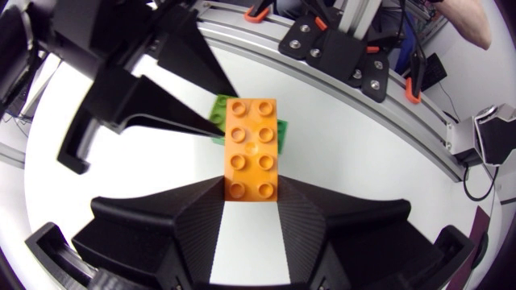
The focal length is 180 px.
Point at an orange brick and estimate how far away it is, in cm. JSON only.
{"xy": [251, 121], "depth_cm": 11.7}
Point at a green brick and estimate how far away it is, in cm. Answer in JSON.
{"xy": [218, 116], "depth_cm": 14.2}
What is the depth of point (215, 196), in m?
0.086
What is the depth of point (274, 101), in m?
0.118
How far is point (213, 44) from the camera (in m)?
0.281
